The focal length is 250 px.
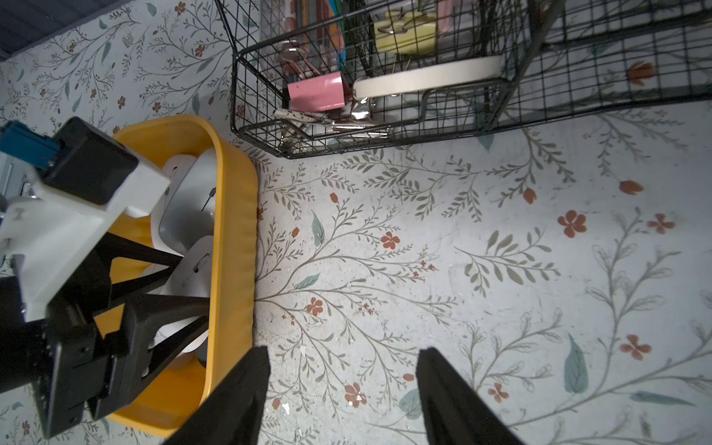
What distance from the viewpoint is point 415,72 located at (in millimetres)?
136

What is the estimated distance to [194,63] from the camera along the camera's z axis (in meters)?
0.33

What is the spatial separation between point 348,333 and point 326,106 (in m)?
0.19

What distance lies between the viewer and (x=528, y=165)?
18.8 centimetres

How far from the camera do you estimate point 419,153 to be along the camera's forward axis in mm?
215

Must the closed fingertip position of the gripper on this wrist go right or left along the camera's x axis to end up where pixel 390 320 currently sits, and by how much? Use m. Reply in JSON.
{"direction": "right", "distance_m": 0.038}

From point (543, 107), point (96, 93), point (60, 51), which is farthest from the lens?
point (60, 51)

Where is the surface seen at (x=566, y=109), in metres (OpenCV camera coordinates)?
(0.161, -0.073, 0.180)

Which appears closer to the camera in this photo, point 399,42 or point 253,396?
point 253,396

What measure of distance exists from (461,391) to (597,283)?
17.3cm

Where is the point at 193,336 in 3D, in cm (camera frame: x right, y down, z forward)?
(-11.6, 8.5, 19.0)

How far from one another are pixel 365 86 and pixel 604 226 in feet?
0.61

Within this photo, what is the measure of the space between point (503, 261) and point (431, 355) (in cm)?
13.9

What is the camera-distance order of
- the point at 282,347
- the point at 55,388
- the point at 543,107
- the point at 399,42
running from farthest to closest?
the point at 282,347 → the point at 399,42 → the point at 543,107 → the point at 55,388

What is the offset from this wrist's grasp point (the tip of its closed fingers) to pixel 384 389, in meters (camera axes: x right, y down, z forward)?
(0.033, 0.084, 0.115)

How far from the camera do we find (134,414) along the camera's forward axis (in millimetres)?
224

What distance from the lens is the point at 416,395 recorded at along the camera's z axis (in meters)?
0.20

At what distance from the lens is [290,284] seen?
24.7 cm

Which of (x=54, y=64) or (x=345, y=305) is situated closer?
(x=345, y=305)

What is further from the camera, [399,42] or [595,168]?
[399,42]

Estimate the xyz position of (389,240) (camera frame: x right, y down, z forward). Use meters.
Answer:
(0.039, 0.019, 0.219)

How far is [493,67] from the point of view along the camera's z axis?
0.446 feet

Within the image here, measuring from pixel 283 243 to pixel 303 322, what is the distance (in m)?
0.07

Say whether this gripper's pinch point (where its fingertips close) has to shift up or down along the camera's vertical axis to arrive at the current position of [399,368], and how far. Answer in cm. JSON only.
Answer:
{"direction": "down", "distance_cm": 6.7}

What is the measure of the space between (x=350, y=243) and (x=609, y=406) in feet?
0.67

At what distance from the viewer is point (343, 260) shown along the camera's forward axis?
0.760ft

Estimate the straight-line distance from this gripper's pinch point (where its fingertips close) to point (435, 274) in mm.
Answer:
132
